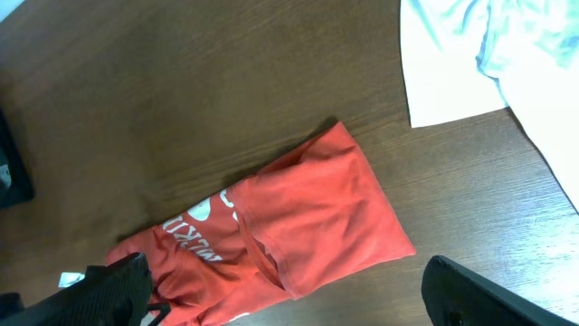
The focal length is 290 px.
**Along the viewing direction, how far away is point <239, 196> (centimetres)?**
41.0

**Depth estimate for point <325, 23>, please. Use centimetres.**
35.8

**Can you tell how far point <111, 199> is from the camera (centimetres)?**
51.2

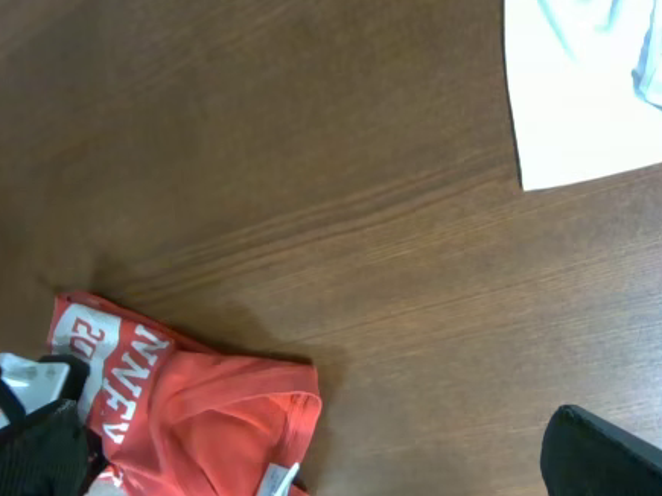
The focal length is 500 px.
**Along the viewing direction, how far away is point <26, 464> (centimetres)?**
7.5

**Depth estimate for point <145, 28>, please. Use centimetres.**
41.4

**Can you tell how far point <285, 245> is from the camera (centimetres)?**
40.4

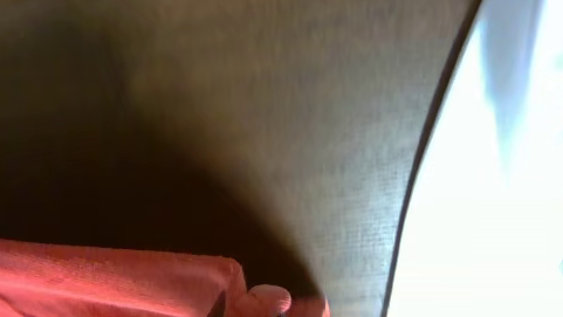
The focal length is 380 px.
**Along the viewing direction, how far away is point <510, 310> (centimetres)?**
19.7

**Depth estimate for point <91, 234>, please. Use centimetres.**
17.0

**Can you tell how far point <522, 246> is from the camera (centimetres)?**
17.9

